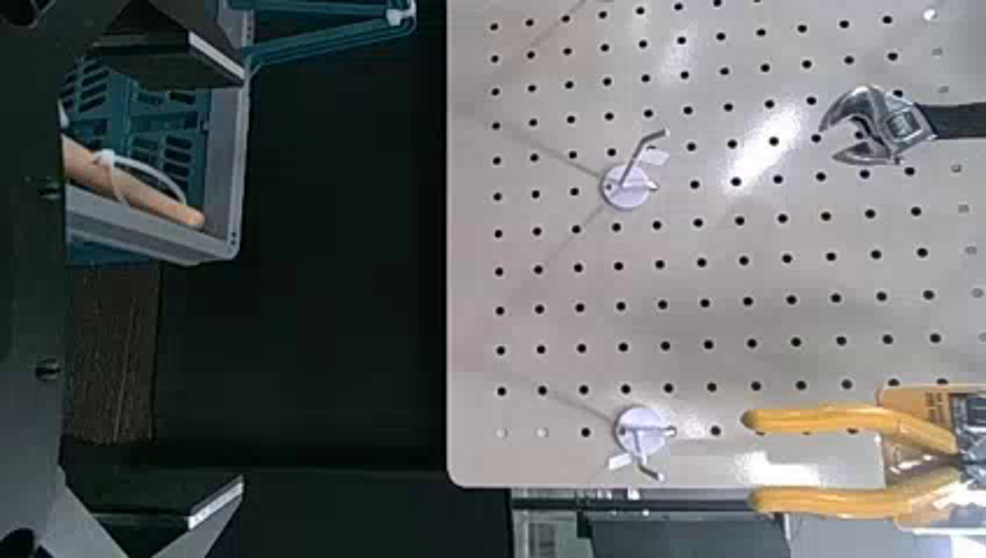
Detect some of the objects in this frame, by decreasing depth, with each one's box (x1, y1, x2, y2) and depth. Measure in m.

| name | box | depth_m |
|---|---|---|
| white pegboard hook | [602, 130, 670, 209] | 0.366 |
| beige pegboard | [449, 0, 986, 488] | 0.366 |
| white pegboard hook | [607, 407, 677, 481] | 0.340 |
| teal plastic crate | [60, 60, 212, 265] | 0.324 |
| silver adjustable wrench | [821, 86, 986, 165] | 0.267 |
| yellow-handled pliers | [742, 405, 984, 518] | 0.241 |

